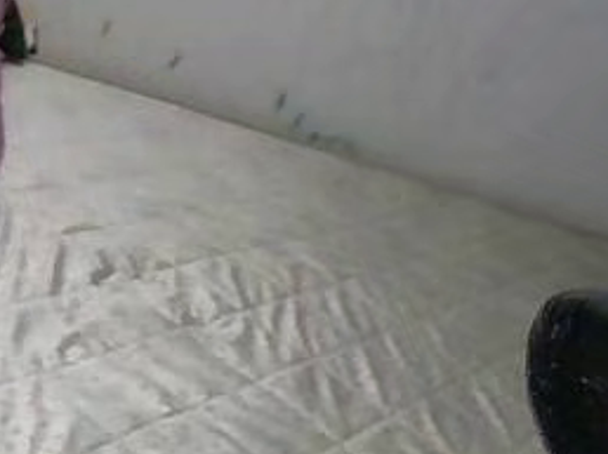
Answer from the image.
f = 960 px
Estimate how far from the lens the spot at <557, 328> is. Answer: Depth: 10.3 cm.
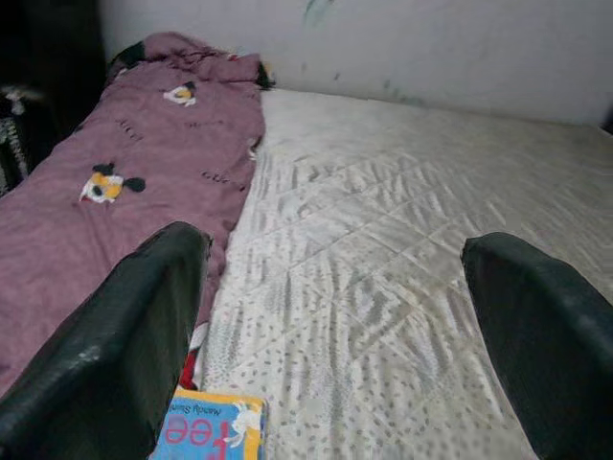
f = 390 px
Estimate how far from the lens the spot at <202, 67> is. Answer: Depth: 120.5 cm.
